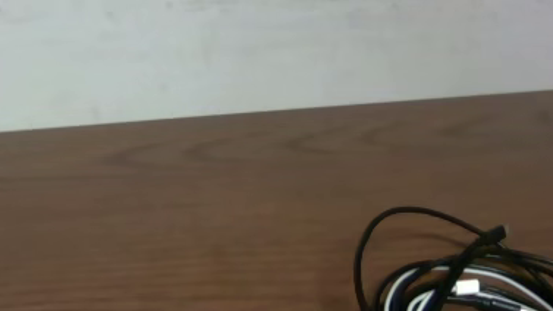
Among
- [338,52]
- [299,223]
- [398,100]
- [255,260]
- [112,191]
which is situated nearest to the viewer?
[255,260]

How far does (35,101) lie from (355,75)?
408mm

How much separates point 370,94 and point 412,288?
365mm

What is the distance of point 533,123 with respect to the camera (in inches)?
24.70

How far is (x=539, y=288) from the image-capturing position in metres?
0.354

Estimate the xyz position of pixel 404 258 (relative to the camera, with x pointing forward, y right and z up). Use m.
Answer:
(0.382, 0.098, -0.081)

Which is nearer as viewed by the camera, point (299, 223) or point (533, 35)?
point (299, 223)

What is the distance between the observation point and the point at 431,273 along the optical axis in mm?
368

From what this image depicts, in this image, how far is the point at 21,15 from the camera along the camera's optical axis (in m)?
0.510

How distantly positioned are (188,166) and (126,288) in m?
0.187

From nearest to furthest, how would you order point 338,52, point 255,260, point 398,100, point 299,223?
point 255,260 → point 299,223 → point 338,52 → point 398,100

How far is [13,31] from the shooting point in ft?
1.689

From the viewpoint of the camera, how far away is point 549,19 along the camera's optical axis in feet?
2.262

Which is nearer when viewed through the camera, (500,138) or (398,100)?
(500,138)

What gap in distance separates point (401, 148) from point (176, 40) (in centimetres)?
28.9

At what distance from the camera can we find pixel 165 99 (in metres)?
0.595

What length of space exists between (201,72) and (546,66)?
0.490 metres

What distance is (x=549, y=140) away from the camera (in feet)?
1.932

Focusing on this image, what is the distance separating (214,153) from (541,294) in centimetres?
32.8

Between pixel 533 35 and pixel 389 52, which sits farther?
pixel 533 35

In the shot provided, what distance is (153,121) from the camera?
59.9 cm

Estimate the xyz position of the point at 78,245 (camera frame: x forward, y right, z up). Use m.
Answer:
(0.374, -0.164, -0.074)

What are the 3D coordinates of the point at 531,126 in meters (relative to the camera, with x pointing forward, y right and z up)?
(0.618, 0.308, 0.034)
